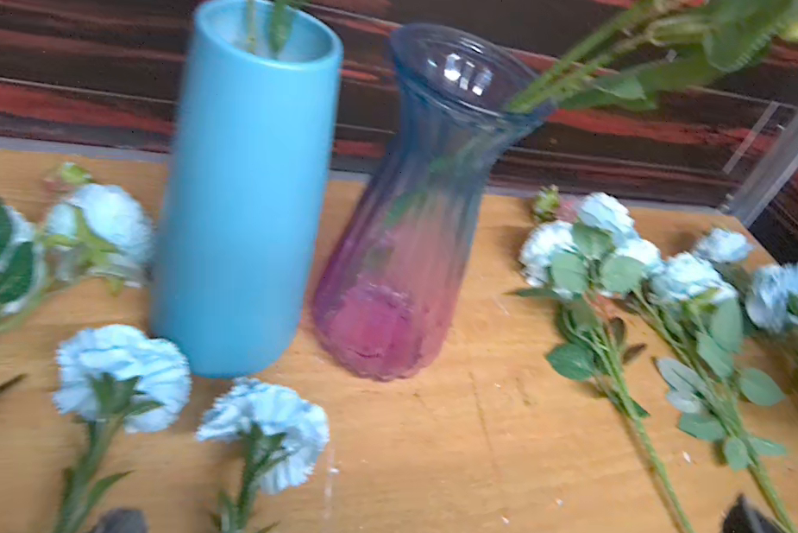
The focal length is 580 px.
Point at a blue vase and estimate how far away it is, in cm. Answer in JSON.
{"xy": [258, 106], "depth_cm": 27.7}
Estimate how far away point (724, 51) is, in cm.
22.4
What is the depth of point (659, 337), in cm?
56.3
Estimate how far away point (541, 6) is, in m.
0.55
